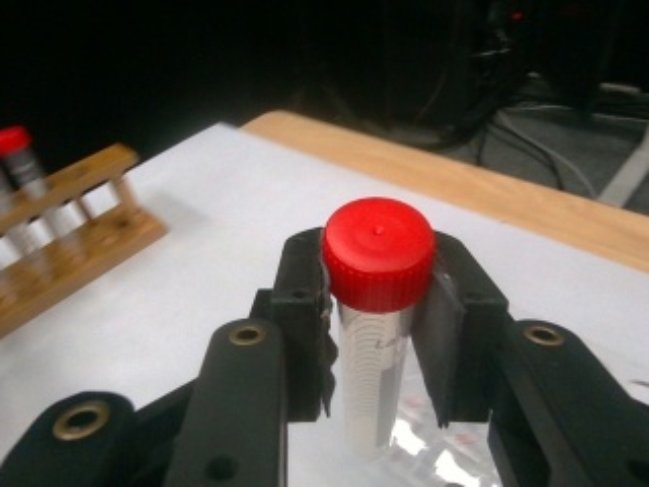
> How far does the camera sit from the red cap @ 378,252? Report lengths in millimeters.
69 mm
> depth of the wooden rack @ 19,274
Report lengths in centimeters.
38 cm
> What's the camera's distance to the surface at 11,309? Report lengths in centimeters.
35 cm
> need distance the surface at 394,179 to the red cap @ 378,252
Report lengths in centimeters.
42 cm
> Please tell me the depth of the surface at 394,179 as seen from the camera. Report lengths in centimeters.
48 cm
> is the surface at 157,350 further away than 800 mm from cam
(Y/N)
N
